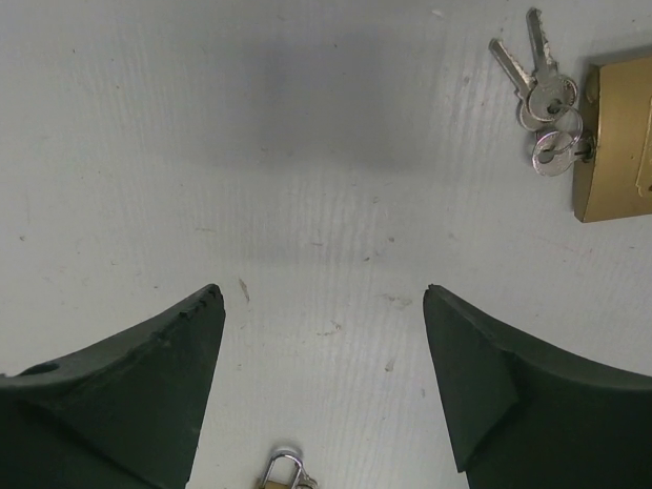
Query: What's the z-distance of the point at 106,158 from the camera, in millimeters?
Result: around 200 millimeters
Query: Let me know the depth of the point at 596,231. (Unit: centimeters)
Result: around 20 centimeters
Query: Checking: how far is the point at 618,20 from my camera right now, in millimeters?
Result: around 156 millimeters
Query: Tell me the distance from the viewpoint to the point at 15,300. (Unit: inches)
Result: around 10 inches
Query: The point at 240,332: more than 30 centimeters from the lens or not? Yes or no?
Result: no
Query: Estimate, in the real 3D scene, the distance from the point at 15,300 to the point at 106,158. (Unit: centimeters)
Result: around 12 centimeters
